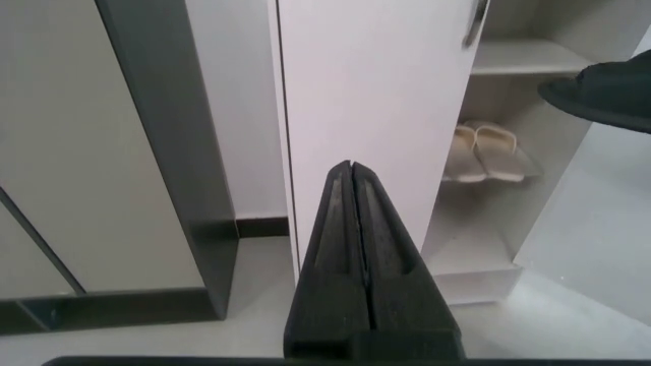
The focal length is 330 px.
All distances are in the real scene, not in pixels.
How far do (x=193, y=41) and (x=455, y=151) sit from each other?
0.532m

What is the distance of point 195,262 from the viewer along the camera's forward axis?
0.614 m

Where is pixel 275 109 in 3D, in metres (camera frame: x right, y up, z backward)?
(-0.100, 0.166, -0.714)

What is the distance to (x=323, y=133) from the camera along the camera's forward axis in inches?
18.21

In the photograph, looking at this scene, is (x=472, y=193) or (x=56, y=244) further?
(x=472, y=193)

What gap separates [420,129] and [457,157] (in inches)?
8.05

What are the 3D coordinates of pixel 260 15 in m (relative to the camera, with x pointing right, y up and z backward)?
(-0.110, 0.308, -0.602)

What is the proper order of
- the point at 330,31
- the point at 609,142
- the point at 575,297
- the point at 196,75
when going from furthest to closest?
the point at 575,297 → the point at 196,75 → the point at 609,142 → the point at 330,31

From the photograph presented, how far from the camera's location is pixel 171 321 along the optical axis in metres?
0.753

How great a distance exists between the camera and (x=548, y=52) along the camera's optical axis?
0.541 metres

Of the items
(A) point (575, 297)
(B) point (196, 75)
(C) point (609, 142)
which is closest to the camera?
(C) point (609, 142)

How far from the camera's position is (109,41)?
0.364m

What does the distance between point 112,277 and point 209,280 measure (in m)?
0.174

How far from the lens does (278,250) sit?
35.46 inches

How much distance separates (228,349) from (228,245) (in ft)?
0.760

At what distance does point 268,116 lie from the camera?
28.55 inches

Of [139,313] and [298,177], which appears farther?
[139,313]

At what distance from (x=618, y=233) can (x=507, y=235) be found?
20.1 centimetres

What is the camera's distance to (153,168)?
47.2 centimetres

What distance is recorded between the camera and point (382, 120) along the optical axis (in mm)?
458

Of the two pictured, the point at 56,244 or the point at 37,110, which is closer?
the point at 37,110

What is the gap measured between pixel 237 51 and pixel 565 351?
0.919 meters

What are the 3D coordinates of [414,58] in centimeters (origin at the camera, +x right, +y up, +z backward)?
(11.2, 15.7, -40.8)
